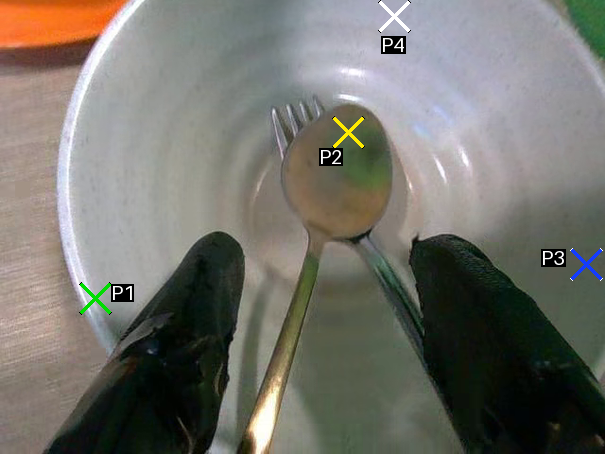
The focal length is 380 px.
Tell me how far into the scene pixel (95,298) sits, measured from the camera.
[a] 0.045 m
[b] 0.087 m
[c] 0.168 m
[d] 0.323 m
b
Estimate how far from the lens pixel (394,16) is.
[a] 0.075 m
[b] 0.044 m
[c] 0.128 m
c
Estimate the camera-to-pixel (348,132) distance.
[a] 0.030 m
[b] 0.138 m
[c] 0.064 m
b
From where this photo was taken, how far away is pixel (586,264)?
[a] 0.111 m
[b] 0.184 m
a
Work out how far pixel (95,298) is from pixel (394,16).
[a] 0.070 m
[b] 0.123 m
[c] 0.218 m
b
